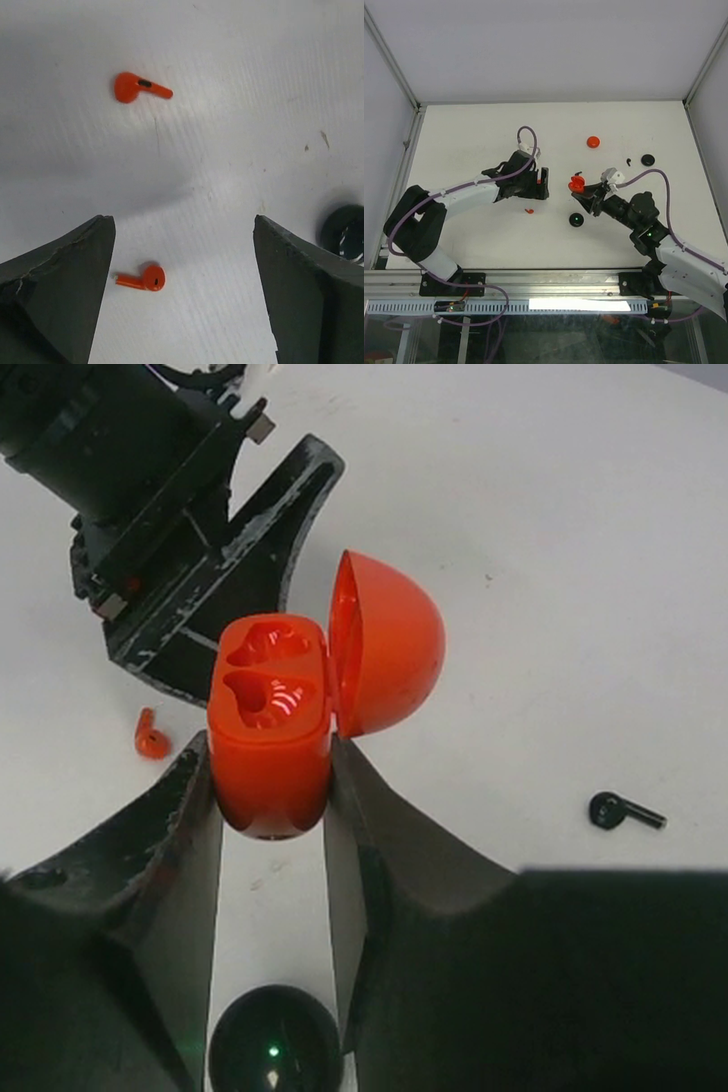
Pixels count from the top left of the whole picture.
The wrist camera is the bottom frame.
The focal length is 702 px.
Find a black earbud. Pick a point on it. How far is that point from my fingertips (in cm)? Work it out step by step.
Where the fingertips would meet: at (274, 748), depth ≈ 14.9 cm
Black earbud: at (623, 808), depth ≈ 30.9 cm
Forward = object depth − fingertip depth = 30.9 − 14.9 = 16.0 cm
Right of the fingertips ≈ 15.3 cm
Down from the fingertips ≈ 4.6 cm
Straight-line distance = √(forward² + right² + down²) = √(16.0² + 15.3² + 4.6²) = 22.6 cm
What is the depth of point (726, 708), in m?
0.347
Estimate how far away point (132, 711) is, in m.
0.371
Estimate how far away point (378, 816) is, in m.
0.097
